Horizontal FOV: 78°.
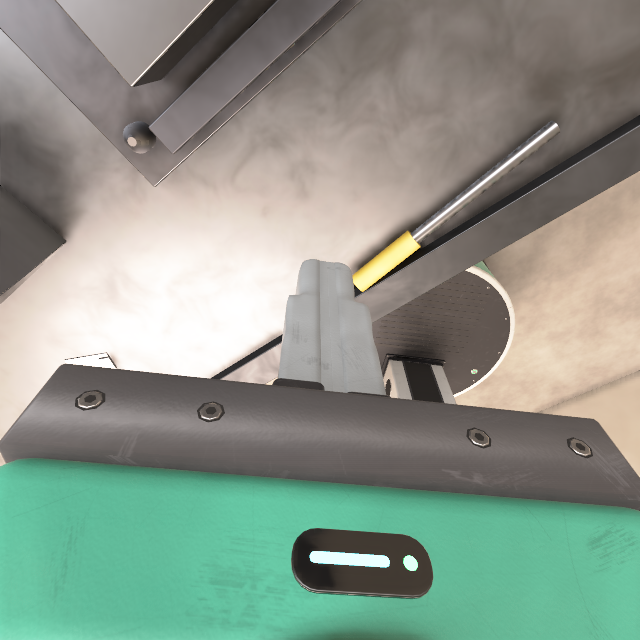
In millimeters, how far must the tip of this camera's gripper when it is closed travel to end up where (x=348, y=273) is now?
16

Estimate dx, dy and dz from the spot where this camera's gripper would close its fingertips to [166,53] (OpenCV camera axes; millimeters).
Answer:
(-114, -180, 127)

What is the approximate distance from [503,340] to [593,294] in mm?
514

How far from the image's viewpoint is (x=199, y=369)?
618 mm

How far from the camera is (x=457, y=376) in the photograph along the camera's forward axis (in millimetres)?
1326

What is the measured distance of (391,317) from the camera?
1.185 metres

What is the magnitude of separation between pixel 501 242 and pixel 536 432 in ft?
1.474

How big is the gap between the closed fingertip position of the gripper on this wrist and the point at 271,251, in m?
0.352

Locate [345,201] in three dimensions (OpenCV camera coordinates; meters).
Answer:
(0.030, -0.139, 0.467)

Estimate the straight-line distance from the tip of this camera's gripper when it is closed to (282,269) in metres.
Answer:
0.361

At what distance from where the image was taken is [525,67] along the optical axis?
0.391 metres

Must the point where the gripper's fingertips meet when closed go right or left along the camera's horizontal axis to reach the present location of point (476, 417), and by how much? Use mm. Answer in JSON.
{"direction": "right", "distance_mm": 30}

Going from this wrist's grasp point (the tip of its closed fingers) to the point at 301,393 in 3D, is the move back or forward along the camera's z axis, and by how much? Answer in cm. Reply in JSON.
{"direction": "back", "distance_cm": 8.6}

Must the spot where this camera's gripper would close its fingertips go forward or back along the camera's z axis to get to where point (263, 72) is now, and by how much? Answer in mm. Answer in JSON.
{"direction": "forward", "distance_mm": 180}

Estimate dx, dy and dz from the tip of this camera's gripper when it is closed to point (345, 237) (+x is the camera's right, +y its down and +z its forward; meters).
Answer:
(0.030, -0.087, 0.329)

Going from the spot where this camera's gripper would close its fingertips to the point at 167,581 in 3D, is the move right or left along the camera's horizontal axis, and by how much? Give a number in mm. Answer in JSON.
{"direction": "left", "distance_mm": 20}

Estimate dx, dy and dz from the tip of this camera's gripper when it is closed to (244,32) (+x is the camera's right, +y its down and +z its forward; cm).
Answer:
(-6.2, -21.4, 15.3)

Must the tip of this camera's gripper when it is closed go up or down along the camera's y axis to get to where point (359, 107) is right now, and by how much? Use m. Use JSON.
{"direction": "up", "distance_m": 0.204}

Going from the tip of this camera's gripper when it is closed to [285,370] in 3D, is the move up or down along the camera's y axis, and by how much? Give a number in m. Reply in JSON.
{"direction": "down", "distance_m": 0.029}

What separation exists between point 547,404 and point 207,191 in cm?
185.4
